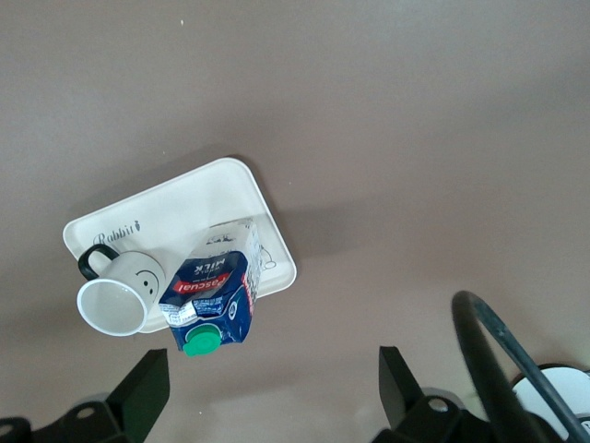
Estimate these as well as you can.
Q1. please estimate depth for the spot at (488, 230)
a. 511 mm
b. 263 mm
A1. a

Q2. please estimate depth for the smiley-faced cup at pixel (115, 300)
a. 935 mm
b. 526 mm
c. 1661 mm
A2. b

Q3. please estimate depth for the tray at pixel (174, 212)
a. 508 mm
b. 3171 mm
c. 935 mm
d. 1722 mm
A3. a

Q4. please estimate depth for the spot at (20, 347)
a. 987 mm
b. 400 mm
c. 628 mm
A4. c

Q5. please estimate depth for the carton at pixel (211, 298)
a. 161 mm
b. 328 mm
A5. b

